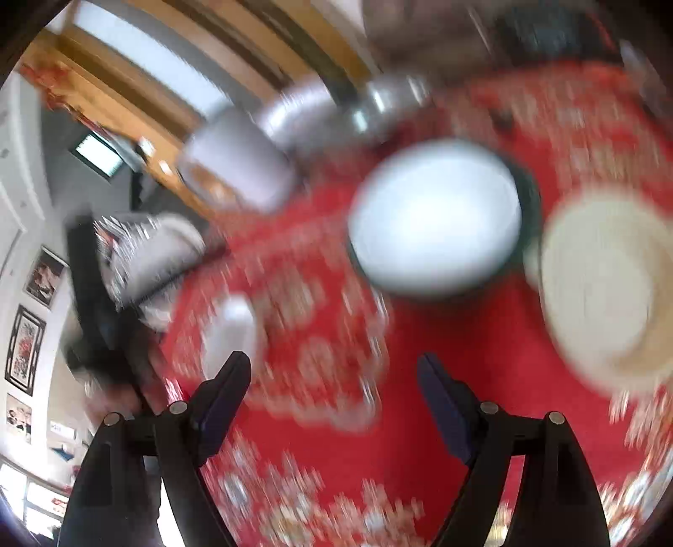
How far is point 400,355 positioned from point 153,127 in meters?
1.338

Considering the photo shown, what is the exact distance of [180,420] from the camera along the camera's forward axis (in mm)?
63

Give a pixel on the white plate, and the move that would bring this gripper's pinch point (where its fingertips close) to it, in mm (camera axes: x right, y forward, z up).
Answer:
(231, 333), offset (-164, 260, -39)

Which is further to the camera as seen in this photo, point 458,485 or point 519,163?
point 519,163

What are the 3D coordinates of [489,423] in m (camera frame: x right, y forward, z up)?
(0.049, 0.062, -0.043)

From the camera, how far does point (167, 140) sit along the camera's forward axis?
898mm

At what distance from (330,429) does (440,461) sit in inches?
4.83

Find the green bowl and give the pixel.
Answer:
(438, 215)

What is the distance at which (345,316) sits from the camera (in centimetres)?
30.7

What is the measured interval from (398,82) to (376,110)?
2.97 inches

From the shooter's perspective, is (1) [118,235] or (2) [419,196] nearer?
(2) [419,196]

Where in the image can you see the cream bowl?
(606, 295)

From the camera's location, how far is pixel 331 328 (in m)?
0.311

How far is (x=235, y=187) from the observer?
0.508 m

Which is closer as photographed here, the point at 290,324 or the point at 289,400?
the point at 289,400

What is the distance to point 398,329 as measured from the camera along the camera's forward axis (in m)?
0.256

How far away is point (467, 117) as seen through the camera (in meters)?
0.325

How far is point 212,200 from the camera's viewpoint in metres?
0.496

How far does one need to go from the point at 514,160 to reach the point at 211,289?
0.672 metres

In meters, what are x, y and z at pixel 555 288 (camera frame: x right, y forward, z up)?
(0.184, 0.158, -0.002)
